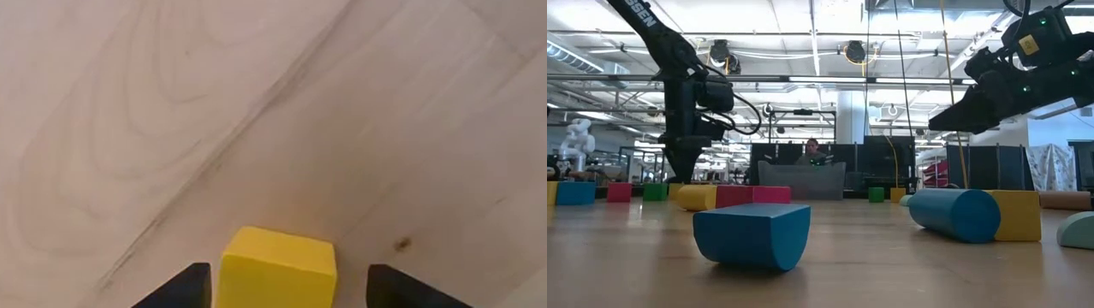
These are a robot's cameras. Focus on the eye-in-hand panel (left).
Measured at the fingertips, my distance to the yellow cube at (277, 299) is 0.4cm.
